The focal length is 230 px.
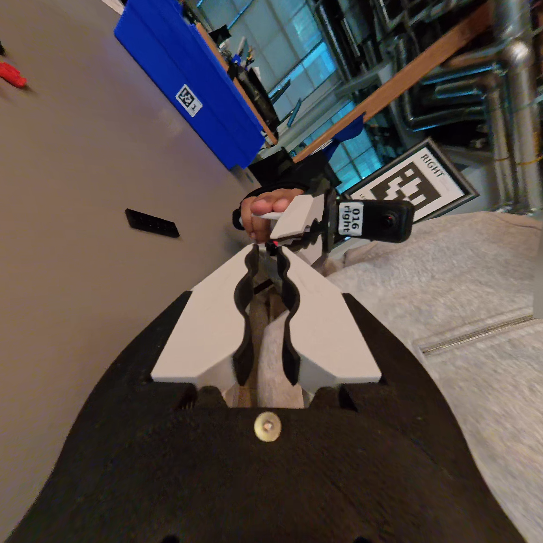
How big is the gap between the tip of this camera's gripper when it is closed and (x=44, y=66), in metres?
0.263

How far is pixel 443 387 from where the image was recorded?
19.4 centimetres

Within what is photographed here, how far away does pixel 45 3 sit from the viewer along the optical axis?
0.831ft

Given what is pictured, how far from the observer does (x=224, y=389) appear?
7.2 cm

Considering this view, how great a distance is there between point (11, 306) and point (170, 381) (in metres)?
0.098

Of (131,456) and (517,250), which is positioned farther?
(517,250)

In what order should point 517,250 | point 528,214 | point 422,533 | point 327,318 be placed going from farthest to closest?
point 528,214 > point 517,250 > point 327,318 > point 422,533

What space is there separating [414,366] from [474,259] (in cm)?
28.5

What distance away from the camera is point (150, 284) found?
17.1 centimetres

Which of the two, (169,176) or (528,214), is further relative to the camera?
(528,214)

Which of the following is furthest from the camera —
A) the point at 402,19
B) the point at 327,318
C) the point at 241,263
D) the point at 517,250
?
the point at 402,19

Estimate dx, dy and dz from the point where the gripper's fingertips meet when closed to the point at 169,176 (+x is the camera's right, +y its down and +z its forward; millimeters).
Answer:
(-124, -101, 125)

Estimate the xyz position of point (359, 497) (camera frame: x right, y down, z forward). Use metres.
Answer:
(0.016, 0.040, 0.041)

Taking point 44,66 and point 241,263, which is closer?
point 241,263

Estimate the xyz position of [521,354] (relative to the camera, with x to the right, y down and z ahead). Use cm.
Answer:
(20.4, 6.8, 18.6)

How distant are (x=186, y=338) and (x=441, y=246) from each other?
33.9 centimetres

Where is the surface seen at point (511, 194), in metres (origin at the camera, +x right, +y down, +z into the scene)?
(2.583, -0.830, 2.455)

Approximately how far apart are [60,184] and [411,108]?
451.9 centimetres

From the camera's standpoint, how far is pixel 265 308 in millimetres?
312

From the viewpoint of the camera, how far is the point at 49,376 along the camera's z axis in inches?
3.95

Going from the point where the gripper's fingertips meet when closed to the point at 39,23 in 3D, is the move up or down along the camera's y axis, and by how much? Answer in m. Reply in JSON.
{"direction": "up", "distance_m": 0.230}

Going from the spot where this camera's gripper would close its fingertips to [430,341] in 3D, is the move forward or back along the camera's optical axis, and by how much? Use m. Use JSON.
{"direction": "forward", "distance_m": 0.071}

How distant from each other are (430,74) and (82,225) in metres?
3.678

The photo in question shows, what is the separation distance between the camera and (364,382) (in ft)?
0.208

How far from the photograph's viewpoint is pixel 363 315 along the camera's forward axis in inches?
3.33

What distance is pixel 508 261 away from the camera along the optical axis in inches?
9.82

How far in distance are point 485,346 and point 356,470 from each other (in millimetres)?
234
